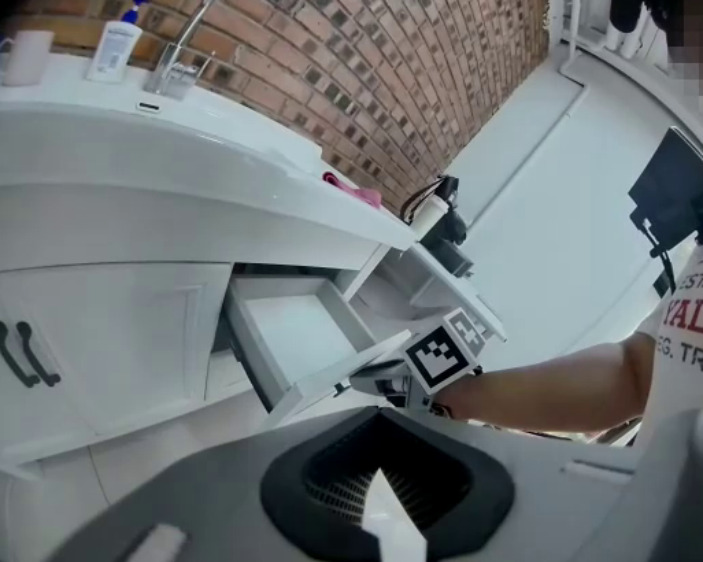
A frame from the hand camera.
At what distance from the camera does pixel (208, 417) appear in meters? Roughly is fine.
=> ~0.51 meters
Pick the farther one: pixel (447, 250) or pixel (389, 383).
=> pixel (447, 250)
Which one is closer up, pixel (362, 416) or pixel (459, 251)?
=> pixel (362, 416)
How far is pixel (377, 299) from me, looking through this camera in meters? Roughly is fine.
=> ~0.96 meters
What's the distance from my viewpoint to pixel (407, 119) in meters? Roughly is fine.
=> ~0.89 meters
